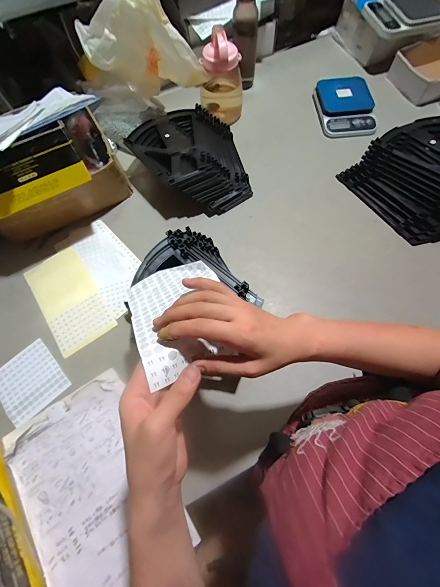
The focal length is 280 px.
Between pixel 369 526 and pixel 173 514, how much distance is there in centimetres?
17.4

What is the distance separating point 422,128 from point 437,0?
81.1cm

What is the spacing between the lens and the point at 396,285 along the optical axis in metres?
0.65

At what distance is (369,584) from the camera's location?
167 mm

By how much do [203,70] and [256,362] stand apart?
74.7 centimetres

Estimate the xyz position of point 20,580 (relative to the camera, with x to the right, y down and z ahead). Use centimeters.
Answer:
(-28.1, 40.5, 39.6)

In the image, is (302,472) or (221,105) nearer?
(302,472)

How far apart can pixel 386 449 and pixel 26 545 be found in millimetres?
551

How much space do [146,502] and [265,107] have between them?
3.393 feet

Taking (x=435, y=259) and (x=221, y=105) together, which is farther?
(x=221, y=105)

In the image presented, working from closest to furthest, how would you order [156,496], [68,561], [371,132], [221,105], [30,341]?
1. [156,496]
2. [68,561]
3. [30,341]
4. [371,132]
5. [221,105]

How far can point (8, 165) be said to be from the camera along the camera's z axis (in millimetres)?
499

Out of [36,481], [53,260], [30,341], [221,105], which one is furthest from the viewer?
[221,105]

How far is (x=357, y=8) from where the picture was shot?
0.93 metres

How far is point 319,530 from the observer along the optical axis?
20.8cm

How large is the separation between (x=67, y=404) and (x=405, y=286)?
0.76 metres

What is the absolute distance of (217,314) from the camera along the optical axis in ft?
0.97

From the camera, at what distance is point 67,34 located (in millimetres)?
806

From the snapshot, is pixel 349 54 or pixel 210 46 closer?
pixel 210 46

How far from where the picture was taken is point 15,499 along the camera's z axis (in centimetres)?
47.6

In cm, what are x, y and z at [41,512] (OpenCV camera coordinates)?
(-29.7, 36.3, 46.6)

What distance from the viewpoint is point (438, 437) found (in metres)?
0.21

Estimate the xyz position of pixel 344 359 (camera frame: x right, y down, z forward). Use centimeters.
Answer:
(15.3, 8.1, 34.3)
